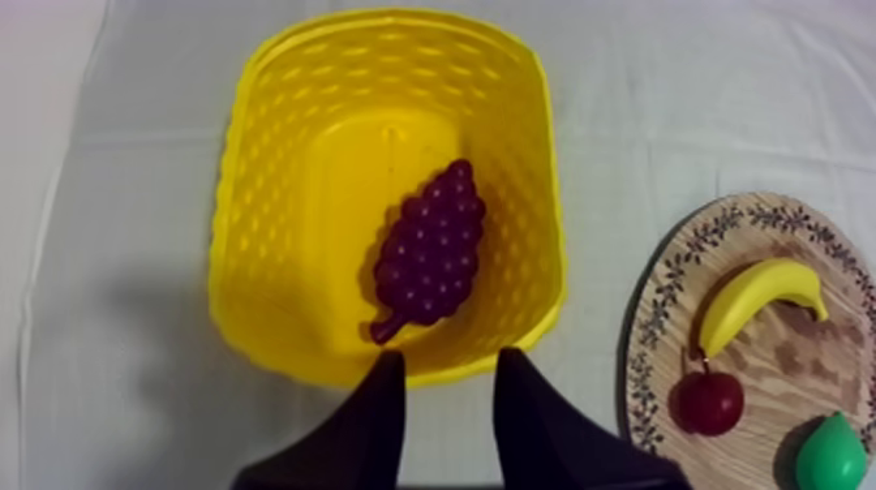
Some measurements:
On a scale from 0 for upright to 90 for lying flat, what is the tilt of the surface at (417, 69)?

9°

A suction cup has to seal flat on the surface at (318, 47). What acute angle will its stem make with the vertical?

81°

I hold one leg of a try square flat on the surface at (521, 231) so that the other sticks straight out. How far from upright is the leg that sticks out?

78°

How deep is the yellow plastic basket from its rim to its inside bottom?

4 inches

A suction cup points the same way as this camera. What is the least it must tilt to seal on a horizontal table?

15°

